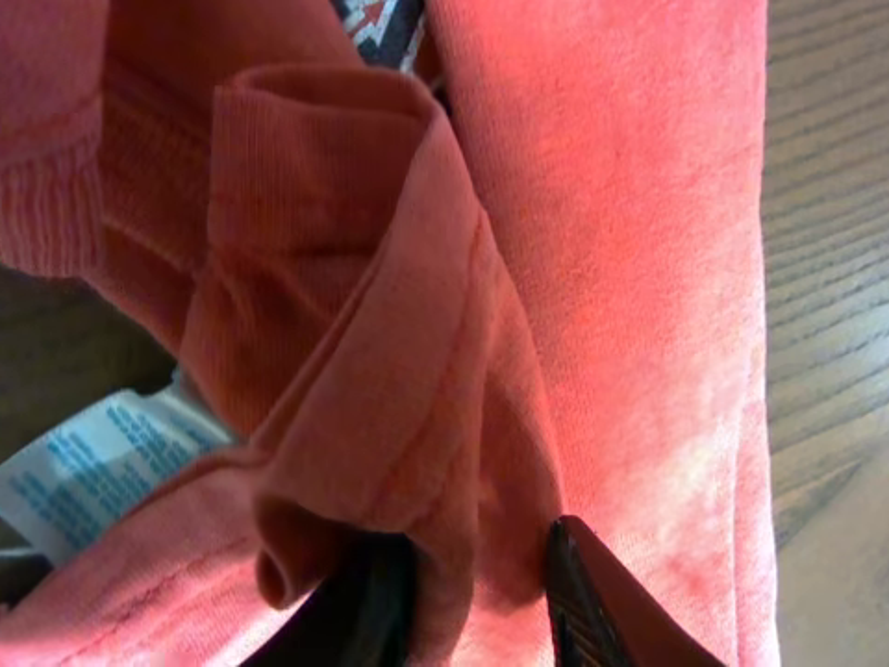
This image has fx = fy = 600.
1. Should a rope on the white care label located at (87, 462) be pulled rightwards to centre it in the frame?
yes
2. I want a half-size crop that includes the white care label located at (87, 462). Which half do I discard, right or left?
right
